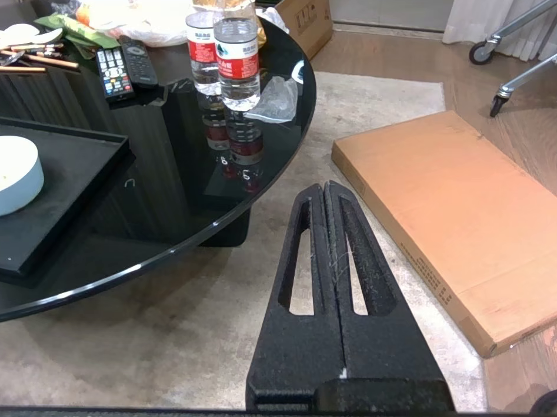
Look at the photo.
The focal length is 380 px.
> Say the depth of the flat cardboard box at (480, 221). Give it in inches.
38.5 in.
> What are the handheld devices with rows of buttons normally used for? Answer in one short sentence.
They are normally used to control a device such as a TV from a distance.
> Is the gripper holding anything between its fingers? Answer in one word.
No
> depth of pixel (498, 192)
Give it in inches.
41.3 in.
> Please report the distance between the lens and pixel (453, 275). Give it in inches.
34.1 in.
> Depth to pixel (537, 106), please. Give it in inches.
60.6 in.
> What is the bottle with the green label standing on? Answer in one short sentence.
The labels on the bottles are red and white, not green, and the bottles stand on a glossy black table.
